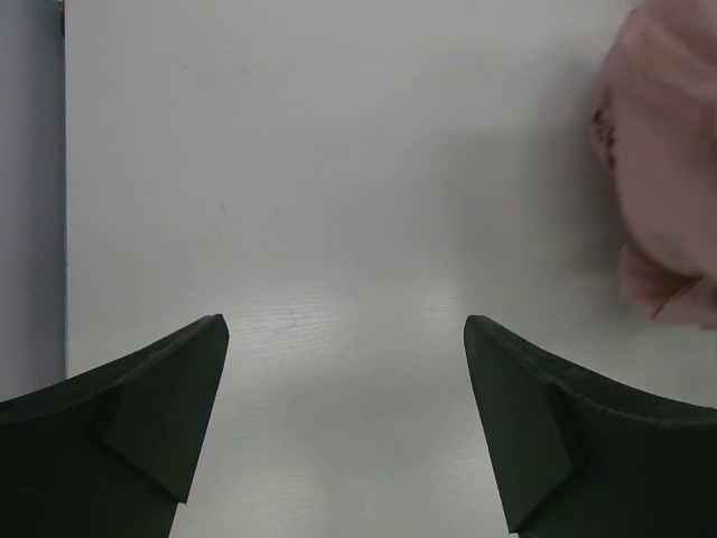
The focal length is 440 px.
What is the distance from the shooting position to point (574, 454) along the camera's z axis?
0.076 metres

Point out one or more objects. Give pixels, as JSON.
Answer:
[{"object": "pink skirt", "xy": [660, 178]}]

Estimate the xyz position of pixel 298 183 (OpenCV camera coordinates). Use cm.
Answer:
(-6.5, -9.5, 45.2)

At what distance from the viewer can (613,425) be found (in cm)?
6.4

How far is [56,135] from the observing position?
17.06 inches

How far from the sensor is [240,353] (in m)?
0.417

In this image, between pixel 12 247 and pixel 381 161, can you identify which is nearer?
pixel 12 247

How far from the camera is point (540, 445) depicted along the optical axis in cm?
9.0

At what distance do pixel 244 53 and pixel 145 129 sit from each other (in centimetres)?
13.4

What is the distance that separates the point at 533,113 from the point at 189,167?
1.257ft

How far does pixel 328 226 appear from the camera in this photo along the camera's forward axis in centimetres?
44.8

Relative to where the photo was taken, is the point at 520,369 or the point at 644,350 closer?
the point at 520,369

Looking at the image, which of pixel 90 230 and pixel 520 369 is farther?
pixel 90 230

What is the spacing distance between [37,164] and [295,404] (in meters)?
0.337

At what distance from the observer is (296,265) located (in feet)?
1.436

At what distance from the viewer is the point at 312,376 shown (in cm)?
42.1

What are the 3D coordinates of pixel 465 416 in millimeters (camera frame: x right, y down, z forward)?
(102, 139, 430)

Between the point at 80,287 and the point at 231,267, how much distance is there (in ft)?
0.464
